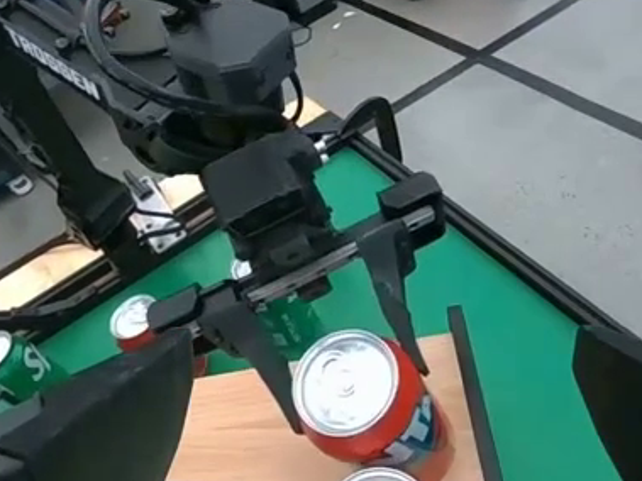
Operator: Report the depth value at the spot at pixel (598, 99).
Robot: 2.01 metres
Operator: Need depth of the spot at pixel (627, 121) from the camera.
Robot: 1.90 metres
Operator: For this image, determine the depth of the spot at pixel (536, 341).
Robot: 0.56 metres
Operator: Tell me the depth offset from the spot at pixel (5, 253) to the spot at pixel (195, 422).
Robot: -1.93 metres
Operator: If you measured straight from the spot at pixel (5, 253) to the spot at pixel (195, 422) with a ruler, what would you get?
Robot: 2.31 metres
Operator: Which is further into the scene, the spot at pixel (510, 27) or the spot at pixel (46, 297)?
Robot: The spot at pixel (510, 27)
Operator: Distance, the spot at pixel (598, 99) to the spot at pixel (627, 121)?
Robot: 0.16 metres
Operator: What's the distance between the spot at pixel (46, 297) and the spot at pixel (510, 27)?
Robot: 2.34 metres
